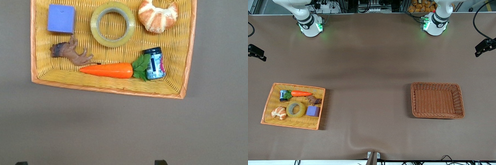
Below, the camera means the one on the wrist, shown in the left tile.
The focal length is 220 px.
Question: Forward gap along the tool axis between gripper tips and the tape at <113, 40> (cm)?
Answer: 41.9 cm.

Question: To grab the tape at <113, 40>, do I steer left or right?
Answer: Right.

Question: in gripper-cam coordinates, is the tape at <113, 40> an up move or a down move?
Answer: Up.

